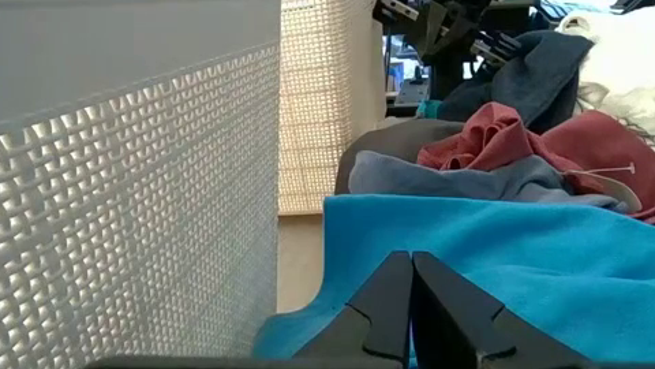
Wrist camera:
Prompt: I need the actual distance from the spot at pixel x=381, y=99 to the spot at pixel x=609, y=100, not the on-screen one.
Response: around 27.1 cm

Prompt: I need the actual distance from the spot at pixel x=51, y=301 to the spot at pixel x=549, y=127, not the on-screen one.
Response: around 42.8 cm

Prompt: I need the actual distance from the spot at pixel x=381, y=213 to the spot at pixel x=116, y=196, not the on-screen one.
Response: around 16.6 cm

